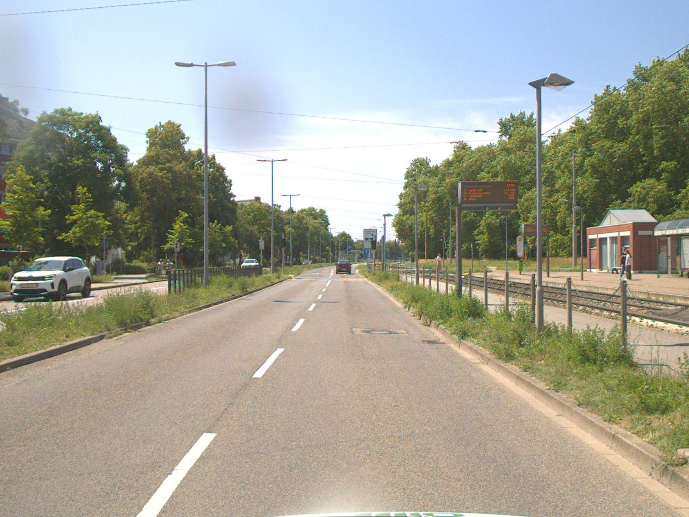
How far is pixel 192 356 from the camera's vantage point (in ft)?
36.8

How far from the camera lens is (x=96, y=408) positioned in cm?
727

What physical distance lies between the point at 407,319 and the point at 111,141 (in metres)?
47.9

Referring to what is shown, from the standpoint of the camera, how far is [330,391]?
8302 mm

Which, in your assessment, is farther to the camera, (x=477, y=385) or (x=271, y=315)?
(x=271, y=315)

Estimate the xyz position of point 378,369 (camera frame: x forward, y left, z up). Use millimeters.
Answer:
(10099, -500, -1527)

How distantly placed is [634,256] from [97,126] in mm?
43655

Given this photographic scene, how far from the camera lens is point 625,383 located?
22.7 feet

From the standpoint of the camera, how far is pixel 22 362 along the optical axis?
389 inches

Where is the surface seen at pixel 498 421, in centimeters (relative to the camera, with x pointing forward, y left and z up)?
(662, -148, -149)

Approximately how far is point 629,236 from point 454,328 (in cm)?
3624

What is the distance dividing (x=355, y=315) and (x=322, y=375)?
10838 mm

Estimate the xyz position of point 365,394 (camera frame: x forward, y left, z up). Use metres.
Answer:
(7.99, -0.25, -1.49)

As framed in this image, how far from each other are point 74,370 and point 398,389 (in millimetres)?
4556

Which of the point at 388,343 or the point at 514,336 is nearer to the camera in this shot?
the point at 514,336

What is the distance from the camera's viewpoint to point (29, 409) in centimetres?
725

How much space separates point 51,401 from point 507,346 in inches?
247

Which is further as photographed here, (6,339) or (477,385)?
(6,339)

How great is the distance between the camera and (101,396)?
25.7 ft

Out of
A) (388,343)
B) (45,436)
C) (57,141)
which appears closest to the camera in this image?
(45,436)

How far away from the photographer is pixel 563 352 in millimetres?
9378

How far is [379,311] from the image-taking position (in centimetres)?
2212

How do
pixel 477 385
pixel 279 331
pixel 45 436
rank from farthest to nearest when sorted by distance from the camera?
pixel 279 331 > pixel 477 385 > pixel 45 436
